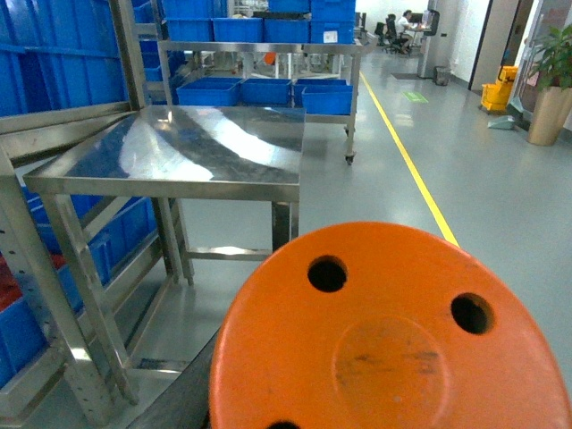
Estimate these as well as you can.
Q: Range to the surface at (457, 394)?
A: 6.4 cm
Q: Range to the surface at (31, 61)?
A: 86.2 cm
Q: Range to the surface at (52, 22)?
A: 87.9 cm
